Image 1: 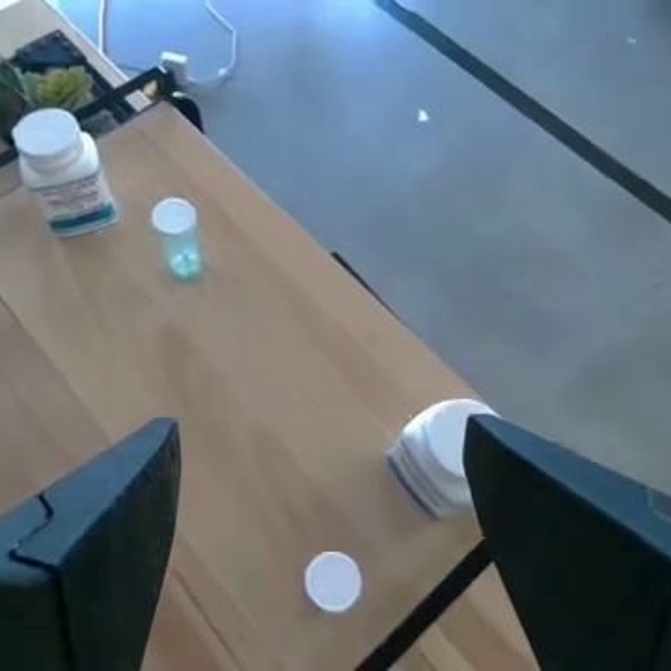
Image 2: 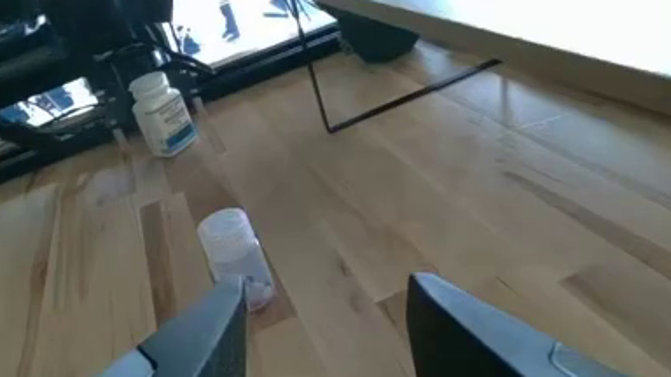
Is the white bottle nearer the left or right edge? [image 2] Left
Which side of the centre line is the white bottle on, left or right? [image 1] Left
